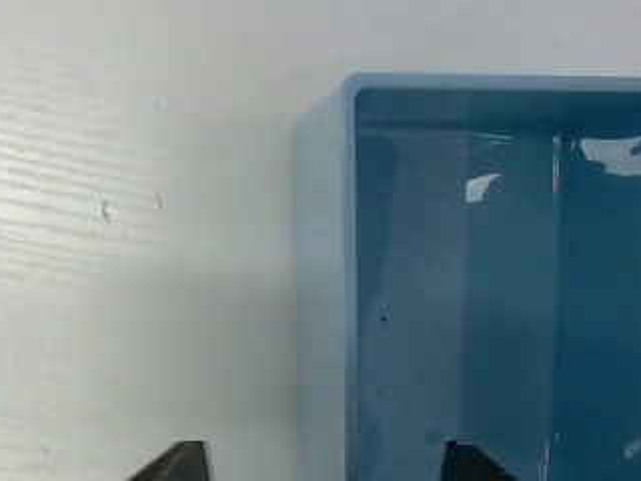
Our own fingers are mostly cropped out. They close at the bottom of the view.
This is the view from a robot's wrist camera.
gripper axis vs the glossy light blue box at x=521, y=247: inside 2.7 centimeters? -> no
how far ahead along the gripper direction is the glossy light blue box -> 7.5 centimeters
